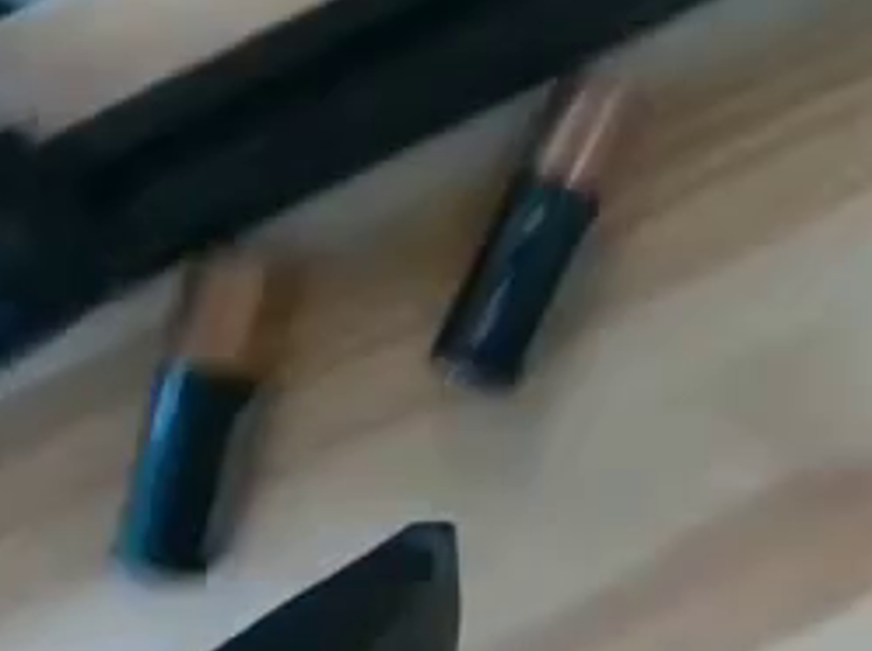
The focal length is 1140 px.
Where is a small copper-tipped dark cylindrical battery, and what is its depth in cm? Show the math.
Pixel: (548, 211)
Endpoints: (466, 384), (606, 78)
Apparent size = sqrt((606 - 466)^2 + (384 - 78)^2) = 337 px
Physical size ≈ 5.1 cm
Depth = focal length * physical size / apparent size = 1140 * 5.1 / 337 = 17.3 cm
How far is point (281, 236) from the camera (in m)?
0.17
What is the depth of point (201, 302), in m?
0.17
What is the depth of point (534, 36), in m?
0.17
